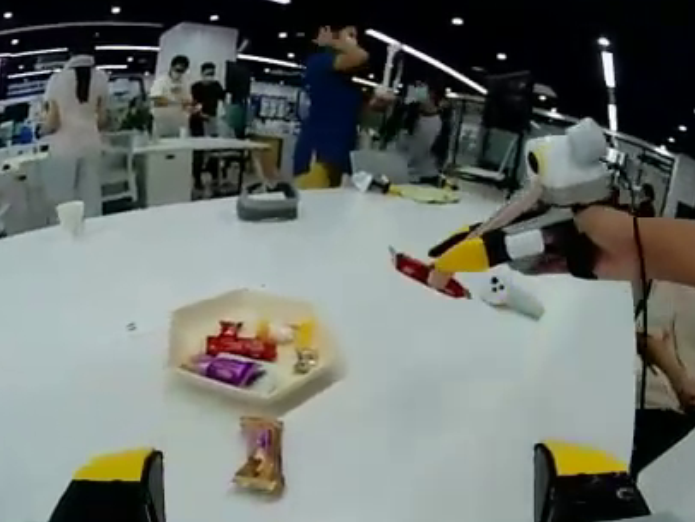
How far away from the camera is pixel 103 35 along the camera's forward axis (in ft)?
13.112

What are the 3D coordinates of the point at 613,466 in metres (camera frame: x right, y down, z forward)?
(0.080, 0.059, 0.073)

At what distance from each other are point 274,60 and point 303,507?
6192 millimetres

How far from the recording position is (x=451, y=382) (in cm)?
41.9

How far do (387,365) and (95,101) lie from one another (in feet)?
7.013

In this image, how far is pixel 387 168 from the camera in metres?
1.715

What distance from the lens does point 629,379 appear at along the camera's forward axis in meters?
0.447

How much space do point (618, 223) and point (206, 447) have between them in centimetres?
42.2

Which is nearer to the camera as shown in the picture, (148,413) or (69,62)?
(148,413)

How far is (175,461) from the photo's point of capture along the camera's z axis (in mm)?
255

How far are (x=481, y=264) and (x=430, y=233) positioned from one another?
753 mm

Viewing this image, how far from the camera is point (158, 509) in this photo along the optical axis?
75mm

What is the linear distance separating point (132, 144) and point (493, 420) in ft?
9.525

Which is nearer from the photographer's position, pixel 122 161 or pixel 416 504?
pixel 416 504

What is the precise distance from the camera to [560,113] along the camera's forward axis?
17.029ft

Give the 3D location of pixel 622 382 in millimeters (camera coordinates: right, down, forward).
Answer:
(446, 188, 437)

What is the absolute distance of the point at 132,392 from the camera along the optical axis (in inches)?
12.44

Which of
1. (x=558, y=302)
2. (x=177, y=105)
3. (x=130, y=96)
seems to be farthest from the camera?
(x=130, y=96)

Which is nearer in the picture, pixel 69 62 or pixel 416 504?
pixel 416 504

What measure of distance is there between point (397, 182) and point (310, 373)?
1494mm

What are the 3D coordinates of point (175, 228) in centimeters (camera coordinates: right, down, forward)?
(-40.5, -8.1, 78.8)

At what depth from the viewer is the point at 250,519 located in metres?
0.220

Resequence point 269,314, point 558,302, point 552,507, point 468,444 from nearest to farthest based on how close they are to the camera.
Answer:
point 552,507 < point 468,444 < point 269,314 < point 558,302
